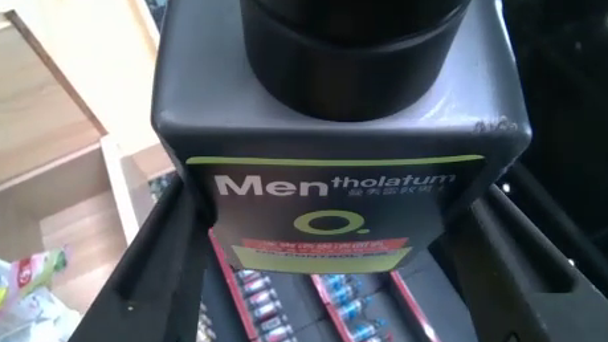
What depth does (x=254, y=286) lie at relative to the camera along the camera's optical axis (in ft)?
8.314

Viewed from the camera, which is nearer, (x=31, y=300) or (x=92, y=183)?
(x=31, y=300)

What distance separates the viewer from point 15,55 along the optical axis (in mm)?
705

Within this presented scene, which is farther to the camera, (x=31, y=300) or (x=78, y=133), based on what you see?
(x=78, y=133)

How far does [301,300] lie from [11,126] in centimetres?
213.9

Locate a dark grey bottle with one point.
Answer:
(327, 110)

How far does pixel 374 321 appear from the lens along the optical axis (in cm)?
253.9

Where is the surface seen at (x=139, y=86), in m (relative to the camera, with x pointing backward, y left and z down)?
(-1.189, 0.459, -0.234)

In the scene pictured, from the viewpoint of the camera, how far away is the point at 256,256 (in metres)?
0.124

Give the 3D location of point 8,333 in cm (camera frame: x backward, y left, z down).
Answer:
(-49.7, 36.0, 19.8)

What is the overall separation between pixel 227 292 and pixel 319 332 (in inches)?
25.15

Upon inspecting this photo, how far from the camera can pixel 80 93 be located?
806 mm

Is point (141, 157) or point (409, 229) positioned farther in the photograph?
point (141, 157)

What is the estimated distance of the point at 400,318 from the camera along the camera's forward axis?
254.2cm

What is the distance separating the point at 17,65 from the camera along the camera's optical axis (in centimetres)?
72.1

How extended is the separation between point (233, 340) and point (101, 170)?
6.233ft

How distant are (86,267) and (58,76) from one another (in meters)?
0.393

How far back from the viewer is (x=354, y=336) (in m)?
2.491
